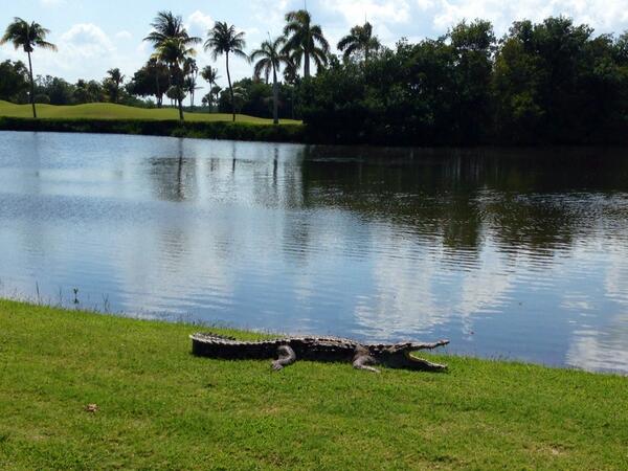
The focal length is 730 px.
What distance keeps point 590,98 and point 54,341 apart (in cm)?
7102

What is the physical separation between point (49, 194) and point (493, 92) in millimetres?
48855

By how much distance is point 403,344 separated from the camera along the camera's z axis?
26.0ft

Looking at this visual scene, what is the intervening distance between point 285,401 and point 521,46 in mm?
69324

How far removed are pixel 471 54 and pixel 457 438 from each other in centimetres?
6508

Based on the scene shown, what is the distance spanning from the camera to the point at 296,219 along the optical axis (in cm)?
2275

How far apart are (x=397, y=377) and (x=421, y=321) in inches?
179

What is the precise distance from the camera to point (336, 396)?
6.50 metres

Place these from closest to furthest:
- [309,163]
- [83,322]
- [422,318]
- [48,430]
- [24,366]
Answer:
[48,430], [24,366], [83,322], [422,318], [309,163]

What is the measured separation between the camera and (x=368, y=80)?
6681 cm

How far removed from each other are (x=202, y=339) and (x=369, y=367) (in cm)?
180

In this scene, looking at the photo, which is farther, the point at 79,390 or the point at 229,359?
the point at 229,359

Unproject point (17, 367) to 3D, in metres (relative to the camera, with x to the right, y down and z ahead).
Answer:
(-2.77, 1.24, 6.78)

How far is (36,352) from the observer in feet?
24.2

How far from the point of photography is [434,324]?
11.7m

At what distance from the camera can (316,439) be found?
5516 millimetres

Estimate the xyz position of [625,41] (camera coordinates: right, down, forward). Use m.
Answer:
(32.13, -20.03, 74.94)

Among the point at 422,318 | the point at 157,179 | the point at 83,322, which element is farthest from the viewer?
the point at 157,179

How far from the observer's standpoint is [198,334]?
8062 millimetres

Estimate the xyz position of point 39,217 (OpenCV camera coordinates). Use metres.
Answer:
(-8.12, -0.54, 21.47)

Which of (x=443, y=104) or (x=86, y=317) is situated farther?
(x=443, y=104)

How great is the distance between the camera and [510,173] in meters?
42.4
